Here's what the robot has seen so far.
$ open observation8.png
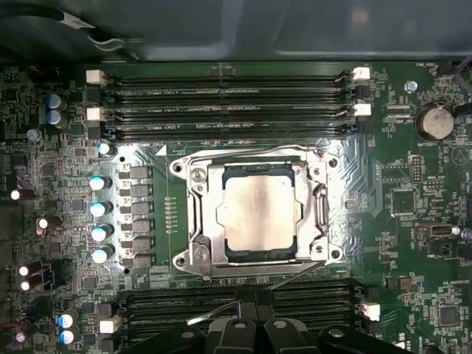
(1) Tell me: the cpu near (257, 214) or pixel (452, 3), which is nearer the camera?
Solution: pixel (452, 3)
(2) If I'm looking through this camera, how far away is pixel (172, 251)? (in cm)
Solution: 19.2
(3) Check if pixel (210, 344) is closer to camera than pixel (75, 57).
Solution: yes
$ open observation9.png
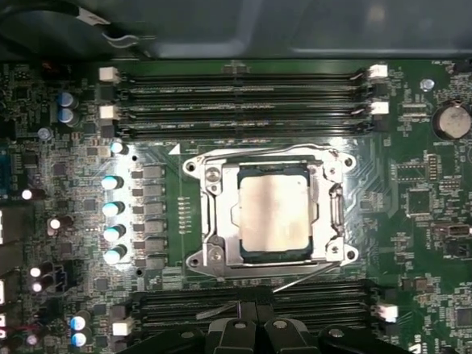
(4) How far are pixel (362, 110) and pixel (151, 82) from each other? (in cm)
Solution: 12.4
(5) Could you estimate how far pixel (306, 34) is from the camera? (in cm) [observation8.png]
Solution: 16.5
